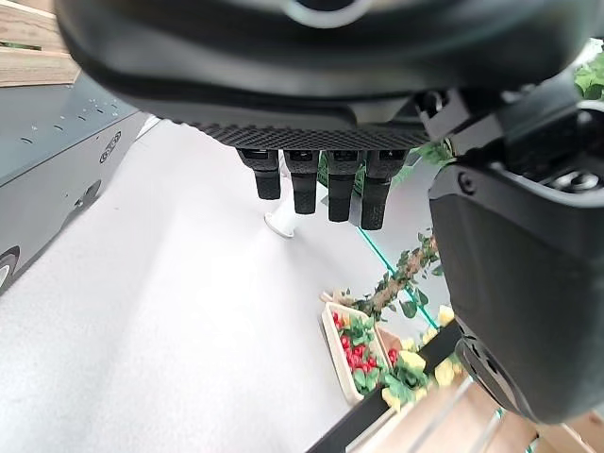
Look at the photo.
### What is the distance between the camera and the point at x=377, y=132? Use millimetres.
67 millimetres.

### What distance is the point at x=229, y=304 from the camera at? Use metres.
Roughly 1.057 metres.

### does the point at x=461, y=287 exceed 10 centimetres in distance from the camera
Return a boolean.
False

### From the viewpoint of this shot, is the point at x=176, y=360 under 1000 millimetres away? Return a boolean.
True

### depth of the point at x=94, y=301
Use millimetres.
734 millimetres, roughly.

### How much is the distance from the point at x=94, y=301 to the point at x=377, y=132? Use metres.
The distance is about 0.905 metres.

